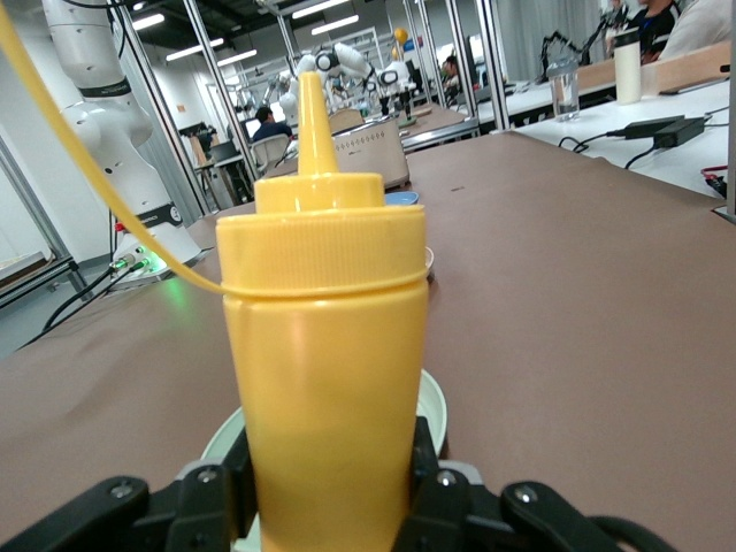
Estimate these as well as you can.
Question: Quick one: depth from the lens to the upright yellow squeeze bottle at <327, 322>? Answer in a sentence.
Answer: The upright yellow squeeze bottle at <327, 322> lies at roughly 87 millimeters from the camera.

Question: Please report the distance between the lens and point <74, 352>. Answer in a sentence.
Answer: The camera is separated from point <74, 352> by 745 millimeters.

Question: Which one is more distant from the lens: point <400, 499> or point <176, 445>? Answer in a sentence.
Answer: Comparing how far point <400, 499> and point <176, 445> are from the camera, the farther is point <176, 445>.

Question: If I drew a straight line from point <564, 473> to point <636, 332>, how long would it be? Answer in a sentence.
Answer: A straight line from point <564, 473> to point <636, 332> would be 165 millimeters long.

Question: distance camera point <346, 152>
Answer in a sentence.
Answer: Point <346, 152> is at a depth of 1134 millimeters.

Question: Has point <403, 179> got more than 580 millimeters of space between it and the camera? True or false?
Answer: True

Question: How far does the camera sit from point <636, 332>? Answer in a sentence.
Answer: The distance between the lens and point <636, 332> is 378 millimeters.

